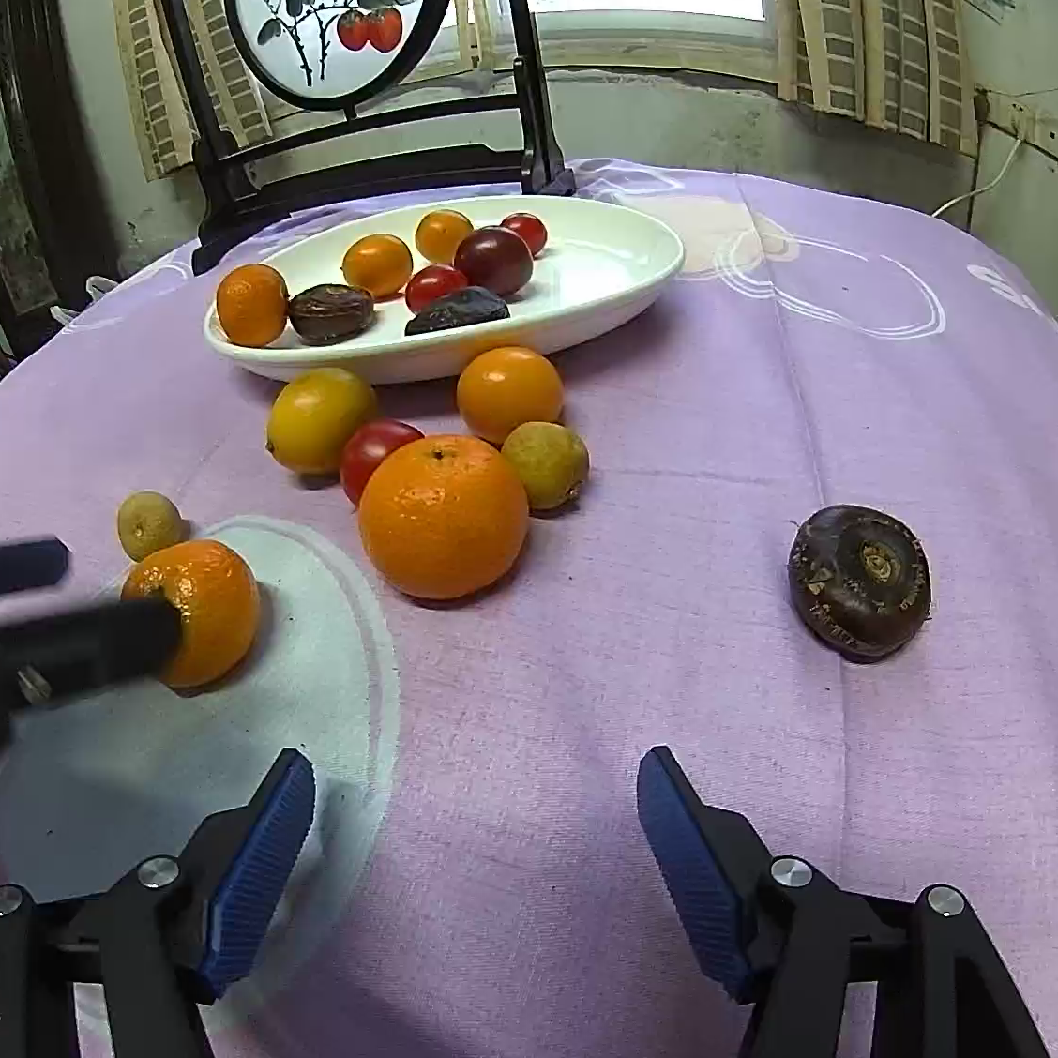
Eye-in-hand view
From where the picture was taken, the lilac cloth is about 95mm away.
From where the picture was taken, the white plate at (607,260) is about 282mm away.
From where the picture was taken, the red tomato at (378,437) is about 175mm away.
